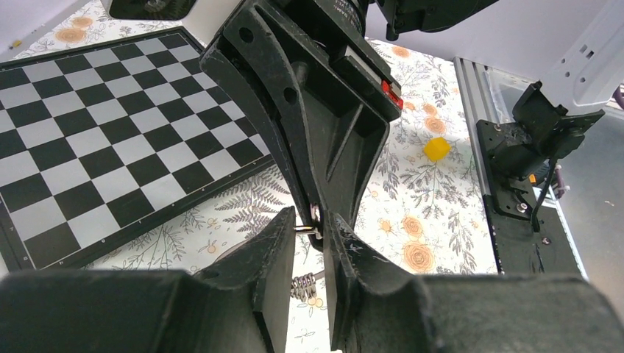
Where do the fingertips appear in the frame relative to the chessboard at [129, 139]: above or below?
below
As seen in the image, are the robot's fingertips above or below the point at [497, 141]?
below
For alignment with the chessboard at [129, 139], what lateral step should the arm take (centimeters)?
left by 21.8 cm
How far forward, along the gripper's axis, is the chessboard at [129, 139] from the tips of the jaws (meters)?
0.196 m
